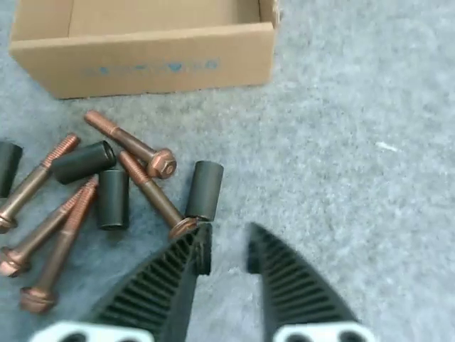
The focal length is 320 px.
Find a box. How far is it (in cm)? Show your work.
Position in the image: (143, 58)
Edge pixels: (9, 49), (274, 49)
Apparent size = 274 − 9 = 265 px
Real size ≈ 14.8 cm
Depth = focal length × real size / apparent size = 320 × 14.8 / 265 = 17.9 cm
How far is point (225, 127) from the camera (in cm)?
21.4
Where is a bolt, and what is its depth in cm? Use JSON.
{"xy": [153, 194], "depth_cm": 19.4}
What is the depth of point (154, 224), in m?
0.196
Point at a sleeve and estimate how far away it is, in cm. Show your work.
Position in the image: (205, 189)
Edge pixels: (198, 218), (211, 161)
Apparent size = √((211 − 198)² + (218 − 161)²) = 58 px
Real size ≈ 3.4 cm
Depth = focal length × real size / apparent size = 320 × 3.4 / 58 = 18.8 cm
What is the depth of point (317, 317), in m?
0.081
